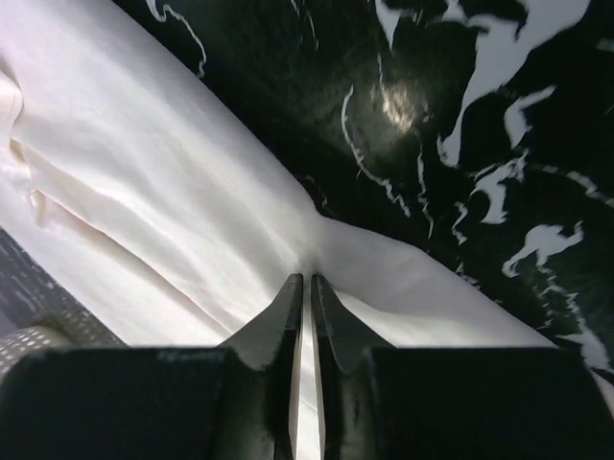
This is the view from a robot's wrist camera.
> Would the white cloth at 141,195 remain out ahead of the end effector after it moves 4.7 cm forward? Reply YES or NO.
NO.
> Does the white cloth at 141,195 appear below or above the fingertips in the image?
In the image, the white cloth at 141,195 is above the fingertips.
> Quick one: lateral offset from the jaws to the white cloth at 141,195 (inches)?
Roughly 2.7 in to the left for the white cloth at 141,195.
